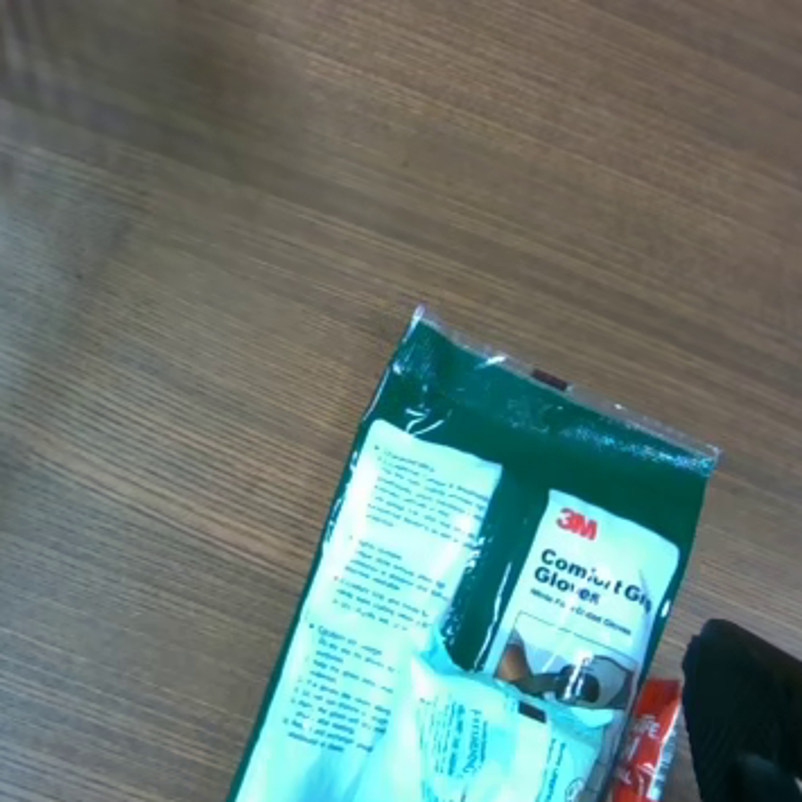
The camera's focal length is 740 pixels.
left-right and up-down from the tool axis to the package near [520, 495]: right: 8 cm and down: 8 cm
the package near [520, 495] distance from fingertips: 19 cm
